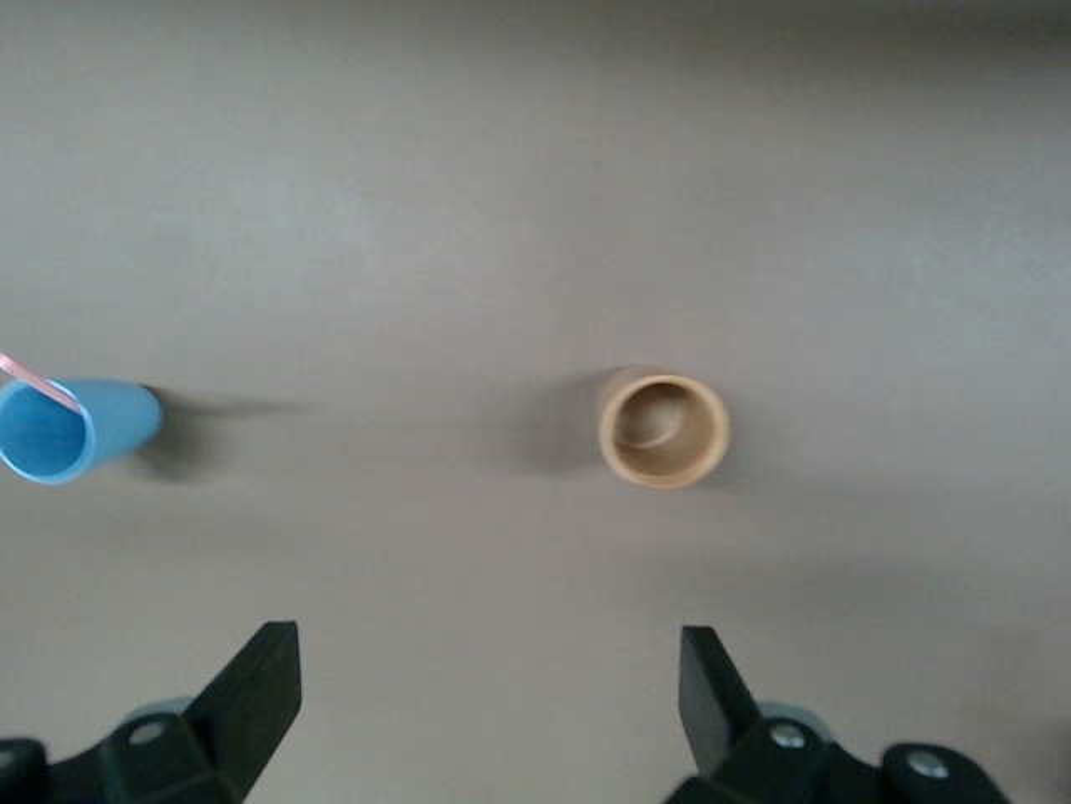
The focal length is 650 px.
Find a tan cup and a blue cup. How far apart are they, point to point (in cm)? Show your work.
Tan cup: at (663, 422), depth ≈ 55.3 cm
Blue cup: at (51, 443), depth ≈ 53.0 cm
Gap in the image plane ≈ 51.0 cm
Depth gap = 55.3 - 53.0 = 2.3 cm
Distance = √(gap in the image plane² + depth gap²) = √(51.0² + 2.3²) = 51.1 cm
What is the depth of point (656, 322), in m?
0.558
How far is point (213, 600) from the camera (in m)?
0.608
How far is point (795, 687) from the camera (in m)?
0.594
